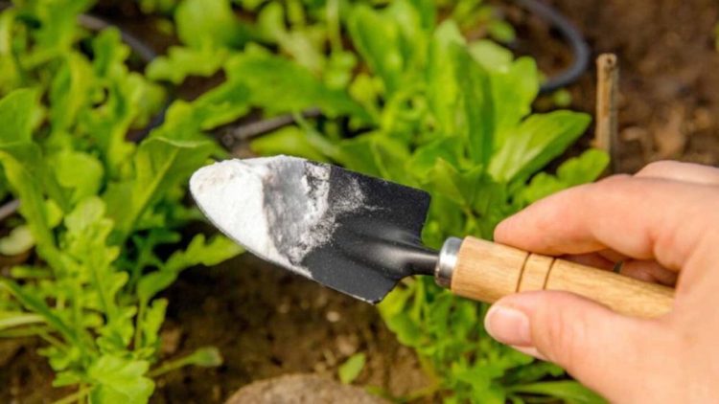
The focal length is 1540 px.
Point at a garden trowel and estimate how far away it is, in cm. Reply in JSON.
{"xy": [382, 236], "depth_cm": 62.6}
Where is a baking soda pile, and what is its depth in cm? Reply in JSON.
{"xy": [274, 206], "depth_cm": 61.1}
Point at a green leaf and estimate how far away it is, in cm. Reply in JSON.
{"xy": [475, 106], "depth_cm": 75.1}
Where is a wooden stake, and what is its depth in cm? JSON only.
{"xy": [607, 107], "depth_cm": 73.3}
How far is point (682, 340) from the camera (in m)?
0.53
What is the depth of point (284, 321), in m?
0.79
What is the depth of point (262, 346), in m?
0.78
